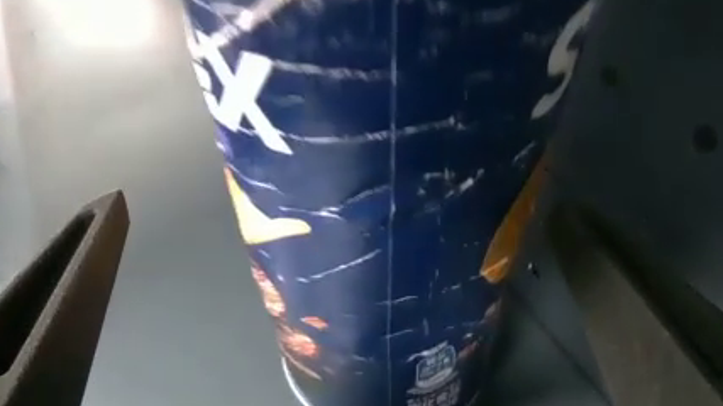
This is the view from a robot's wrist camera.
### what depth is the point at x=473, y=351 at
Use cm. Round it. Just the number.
14

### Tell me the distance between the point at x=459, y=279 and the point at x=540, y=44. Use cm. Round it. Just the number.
5

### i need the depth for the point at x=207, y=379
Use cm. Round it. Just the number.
18

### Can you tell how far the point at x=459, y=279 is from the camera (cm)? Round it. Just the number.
11

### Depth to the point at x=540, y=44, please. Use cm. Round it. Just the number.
7

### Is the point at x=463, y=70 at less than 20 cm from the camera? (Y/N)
Y

